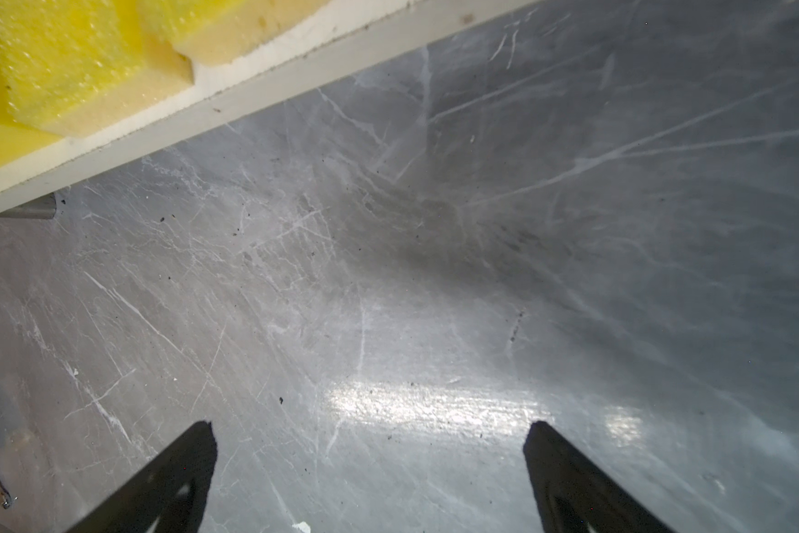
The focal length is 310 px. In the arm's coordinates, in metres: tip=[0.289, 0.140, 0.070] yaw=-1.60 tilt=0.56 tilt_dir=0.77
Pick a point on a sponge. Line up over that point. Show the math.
Sponge: pixel (87, 69)
Spot straight below the gripper: (421, 363)
Offset right in the image ≈ -0.078 m
Offset up in the image ≈ 0.104 m
Image right, in the arm's axes = (cos(yaw), sin(yaw)) = (cos(-1.60), sin(-1.60)) = (-0.029, -1.000)
Image up, in the arm's axes = (-sin(yaw), cos(yaw)) = (1.000, -0.029)
Move = offset right × image right + offset up × image up = -0.078 × (-0.029, -1.000) + 0.104 × (1.000, -0.029) = (0.106, 0.075) m
Goal = tip + move = (0.289, 0.140) + (0.106, 0.075) = (0.395, 0.215) m
Length of the move = √(0.106² + 0.075²) = 0.130 m
Lined up to begin with (within 0.02 m)? 0.130 ≥ 0.02, so no
